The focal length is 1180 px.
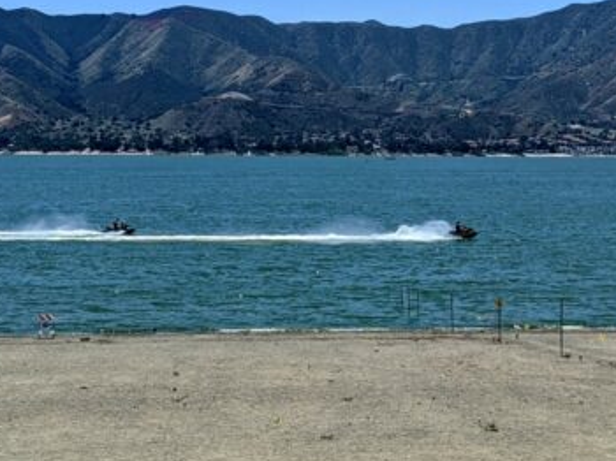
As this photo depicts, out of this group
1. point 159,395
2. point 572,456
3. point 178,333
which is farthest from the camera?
point 178,333

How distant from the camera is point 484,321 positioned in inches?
2058

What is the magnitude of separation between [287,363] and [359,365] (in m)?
2.29

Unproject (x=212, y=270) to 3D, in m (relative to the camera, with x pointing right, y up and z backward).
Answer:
(-6.06, -2.50, -74.88)

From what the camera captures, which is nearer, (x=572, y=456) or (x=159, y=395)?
(x=572, y=456)

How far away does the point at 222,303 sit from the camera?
59.4m

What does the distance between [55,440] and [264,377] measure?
8.90 metres

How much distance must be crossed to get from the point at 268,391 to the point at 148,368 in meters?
5.50

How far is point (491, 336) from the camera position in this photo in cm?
4348

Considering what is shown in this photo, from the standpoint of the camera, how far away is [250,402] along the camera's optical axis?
3111cm

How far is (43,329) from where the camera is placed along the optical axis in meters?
45.0

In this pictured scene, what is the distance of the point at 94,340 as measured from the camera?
1707 inches

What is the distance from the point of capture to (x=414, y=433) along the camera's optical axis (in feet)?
90.6

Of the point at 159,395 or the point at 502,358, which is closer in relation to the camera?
the point at 159,395

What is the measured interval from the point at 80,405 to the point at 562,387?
43.2ft

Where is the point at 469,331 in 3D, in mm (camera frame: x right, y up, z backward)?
(6235, -3916, -45590)

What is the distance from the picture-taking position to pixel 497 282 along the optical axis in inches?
2678

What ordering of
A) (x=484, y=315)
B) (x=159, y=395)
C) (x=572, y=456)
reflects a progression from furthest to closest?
(x=484, y=315)
(x=159, y=395)
(x=572, y=456)

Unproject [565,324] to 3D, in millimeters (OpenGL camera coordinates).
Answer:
(11328, -4140, -51599)

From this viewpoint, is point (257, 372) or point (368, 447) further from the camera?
point (257, 372)

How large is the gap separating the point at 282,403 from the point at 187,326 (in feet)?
71.9

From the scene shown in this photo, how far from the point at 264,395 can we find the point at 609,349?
14026 mm

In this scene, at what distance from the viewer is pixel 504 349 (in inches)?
1580
